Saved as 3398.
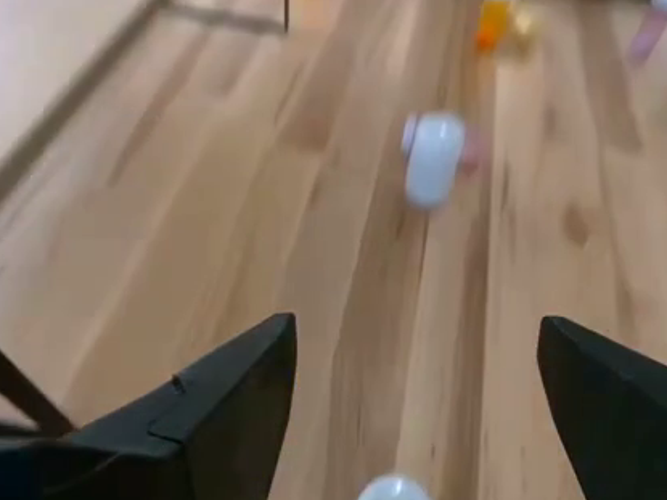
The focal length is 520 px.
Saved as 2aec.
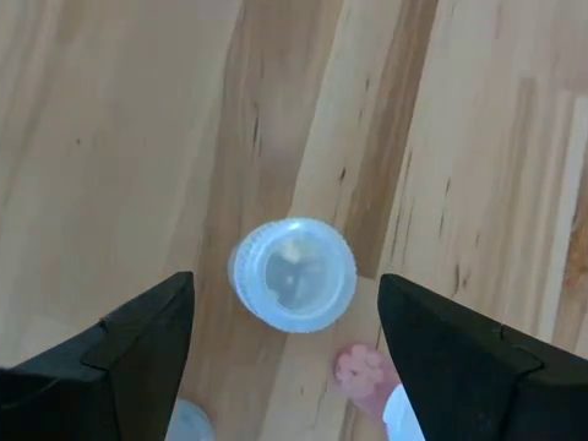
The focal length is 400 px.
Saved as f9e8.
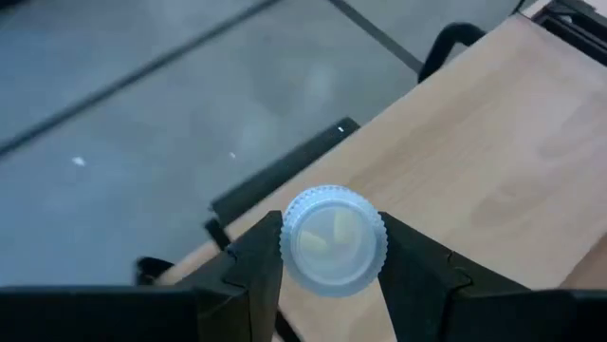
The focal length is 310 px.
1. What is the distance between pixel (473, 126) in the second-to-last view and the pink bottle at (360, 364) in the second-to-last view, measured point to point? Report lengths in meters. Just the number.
0.119
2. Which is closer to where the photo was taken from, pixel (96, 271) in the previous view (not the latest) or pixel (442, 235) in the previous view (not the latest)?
pixel (96, 271) in the previous view (not the latest)
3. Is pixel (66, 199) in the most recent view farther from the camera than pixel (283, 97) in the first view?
yep
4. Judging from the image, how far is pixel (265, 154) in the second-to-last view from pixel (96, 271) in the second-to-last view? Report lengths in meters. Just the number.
0.083
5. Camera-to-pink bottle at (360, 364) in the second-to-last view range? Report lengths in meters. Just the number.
0.170
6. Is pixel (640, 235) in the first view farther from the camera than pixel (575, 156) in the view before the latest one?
yep
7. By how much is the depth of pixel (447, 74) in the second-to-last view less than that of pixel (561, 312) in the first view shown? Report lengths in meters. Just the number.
0.136
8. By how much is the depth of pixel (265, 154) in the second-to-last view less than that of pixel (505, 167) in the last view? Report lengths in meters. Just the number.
0.097
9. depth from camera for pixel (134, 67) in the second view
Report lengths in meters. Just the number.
0.159
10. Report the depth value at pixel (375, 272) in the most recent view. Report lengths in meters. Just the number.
0.089
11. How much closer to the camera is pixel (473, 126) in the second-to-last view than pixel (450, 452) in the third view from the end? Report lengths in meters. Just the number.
0.082
